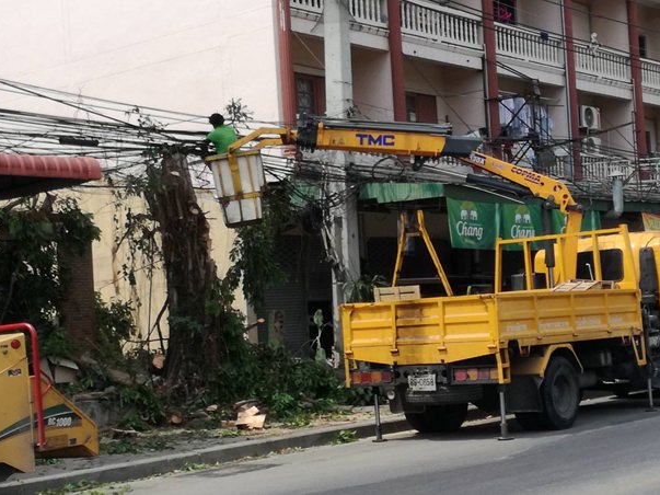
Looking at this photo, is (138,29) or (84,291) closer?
(84,291)

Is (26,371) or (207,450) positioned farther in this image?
(207,450)

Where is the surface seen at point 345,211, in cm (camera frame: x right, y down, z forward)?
(28, -64, 1906)

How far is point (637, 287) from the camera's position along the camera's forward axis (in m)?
15.9

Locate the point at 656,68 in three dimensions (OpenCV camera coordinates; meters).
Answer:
(10.12, -5.55, 32.79)

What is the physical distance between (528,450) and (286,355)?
6.24 metres

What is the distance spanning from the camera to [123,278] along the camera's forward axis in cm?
2089

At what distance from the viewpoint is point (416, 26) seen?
944 inches

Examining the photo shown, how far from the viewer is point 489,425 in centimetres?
1533

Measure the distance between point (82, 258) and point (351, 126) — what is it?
510 cm

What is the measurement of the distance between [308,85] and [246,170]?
885cm

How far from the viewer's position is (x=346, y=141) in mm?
15049

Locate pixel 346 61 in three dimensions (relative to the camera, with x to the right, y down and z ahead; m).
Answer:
(0.28, -3.17, 18.00)

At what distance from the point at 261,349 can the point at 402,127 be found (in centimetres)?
444

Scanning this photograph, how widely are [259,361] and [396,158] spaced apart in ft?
17.8

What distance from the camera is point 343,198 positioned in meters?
18.9

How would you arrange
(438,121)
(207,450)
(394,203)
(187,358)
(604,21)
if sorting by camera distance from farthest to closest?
(604,21)
(438,121)
(394,203)
(187,358)
(207,450)

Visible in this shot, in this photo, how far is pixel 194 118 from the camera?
22.5m

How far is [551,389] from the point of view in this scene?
13.5 meters

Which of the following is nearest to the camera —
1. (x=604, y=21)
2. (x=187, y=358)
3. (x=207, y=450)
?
(x=207, y=450)

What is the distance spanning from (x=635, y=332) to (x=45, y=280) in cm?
879

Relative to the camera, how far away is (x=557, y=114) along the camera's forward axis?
2865 centimetres

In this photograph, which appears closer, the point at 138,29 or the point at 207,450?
the point at 207,450
